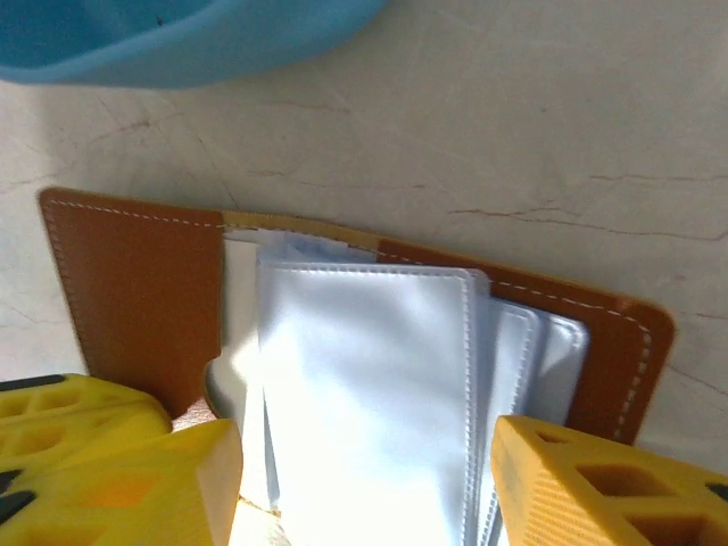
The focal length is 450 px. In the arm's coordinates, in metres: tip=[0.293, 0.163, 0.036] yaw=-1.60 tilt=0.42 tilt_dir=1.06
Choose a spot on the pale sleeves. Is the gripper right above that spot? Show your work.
Pale sleeves: at (364, 375)
Going straight down, the gripper lands at: (383, 415)
Gap right in the picture ≈ -0.004 m
Gap up in the picture ≈ 0.009 m
Picture right, in the arm's axes = (cos(yaw), sin(yaw)) = (cos(-1.60), sin(-1.60)) = (-0.029, -1.000)
Picture up, in the arm's axes = (-sin(yaw), cos(yaw)) = (1.000, -0.029)
Move = gap right × picture right + gap up × picture up = -0.004 × (-0.029, -1.000) + 0.009 × (1.000, -0.029) = (0.009, 0.004) m
Target = tip + move = (0.293, 0.163) + (0.009, 0.004) = (0.302, 0.167) m
Distance to move = √(0.009² + 0.004²) = 0.010 m
Lined up (within 0.02 m)? 0.010 < 0.02, so yes
